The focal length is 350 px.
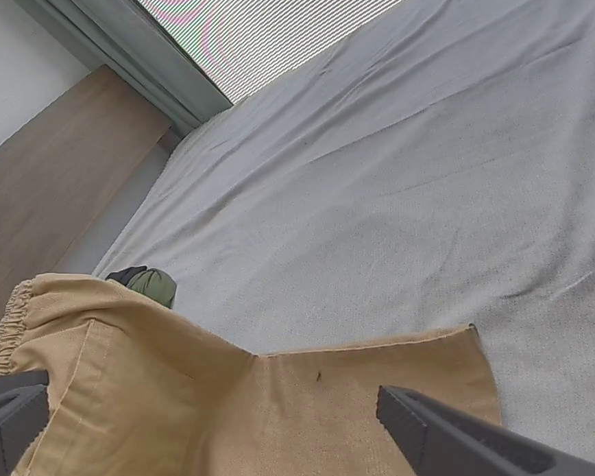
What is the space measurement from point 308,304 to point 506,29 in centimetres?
50.4

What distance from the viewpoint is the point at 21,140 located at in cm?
88.8

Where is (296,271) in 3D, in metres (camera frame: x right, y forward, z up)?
(0.000, 0.425, -0.039)

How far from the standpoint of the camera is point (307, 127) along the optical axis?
68.5 centimetres

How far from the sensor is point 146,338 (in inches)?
10.02

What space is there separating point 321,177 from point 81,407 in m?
0.429

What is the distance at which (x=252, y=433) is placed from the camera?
0.297m

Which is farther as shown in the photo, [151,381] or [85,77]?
[85,77]

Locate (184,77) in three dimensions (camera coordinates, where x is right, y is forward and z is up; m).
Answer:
(-0.417, 1.234, 0.616)

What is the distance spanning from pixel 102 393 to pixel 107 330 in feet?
0.149

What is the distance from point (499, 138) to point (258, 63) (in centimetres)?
111.6

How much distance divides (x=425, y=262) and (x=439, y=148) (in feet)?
0.520

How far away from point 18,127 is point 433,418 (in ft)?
4.433

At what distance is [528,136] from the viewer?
0.331 m

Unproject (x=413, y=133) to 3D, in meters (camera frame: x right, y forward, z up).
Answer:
(0.154, 0.457, 0.133)

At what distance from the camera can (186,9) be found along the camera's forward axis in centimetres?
113.3

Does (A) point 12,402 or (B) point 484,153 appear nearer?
(A) point 12,402

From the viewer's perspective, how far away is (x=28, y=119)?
963 millimetres

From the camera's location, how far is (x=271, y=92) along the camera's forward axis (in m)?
1.071

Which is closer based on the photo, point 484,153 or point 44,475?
point 44,475

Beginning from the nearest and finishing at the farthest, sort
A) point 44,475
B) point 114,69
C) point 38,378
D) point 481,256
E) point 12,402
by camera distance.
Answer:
point 12,402 < point 44,475 < point 38,378 < point 481,256 < point 114,69

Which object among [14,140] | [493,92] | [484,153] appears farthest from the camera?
[14,140]

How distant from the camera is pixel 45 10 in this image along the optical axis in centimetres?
100.7
